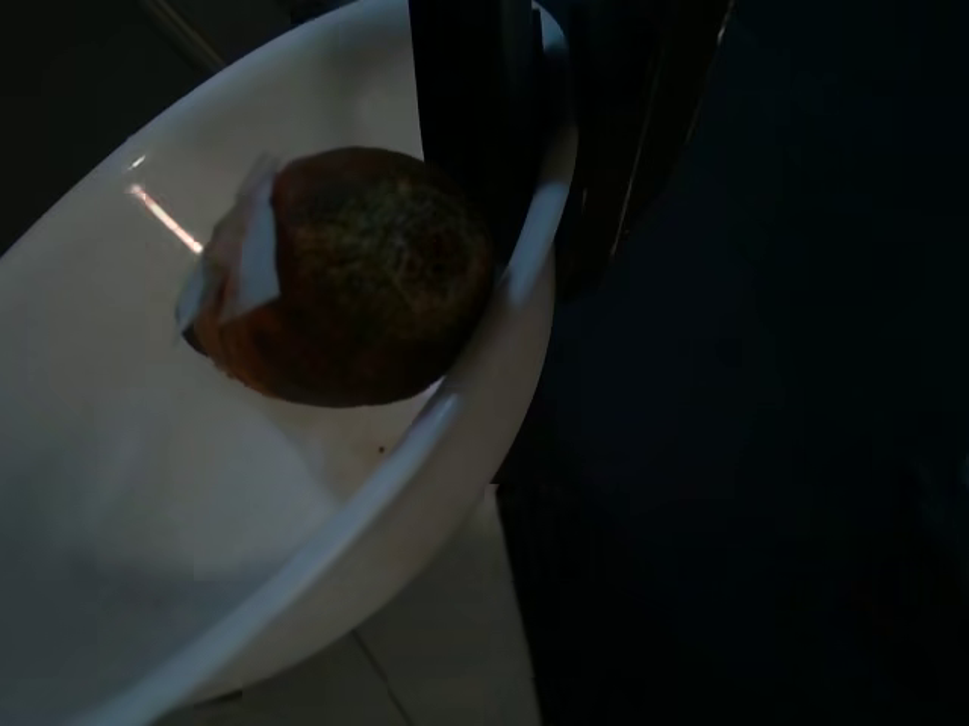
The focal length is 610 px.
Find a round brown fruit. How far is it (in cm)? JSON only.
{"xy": [385, 256], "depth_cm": 6.5}
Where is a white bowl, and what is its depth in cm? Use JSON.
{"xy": [200, 530], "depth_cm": 13.6}
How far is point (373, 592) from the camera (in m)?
0.075
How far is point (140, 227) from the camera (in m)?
0.159
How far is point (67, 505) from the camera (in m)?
0.140
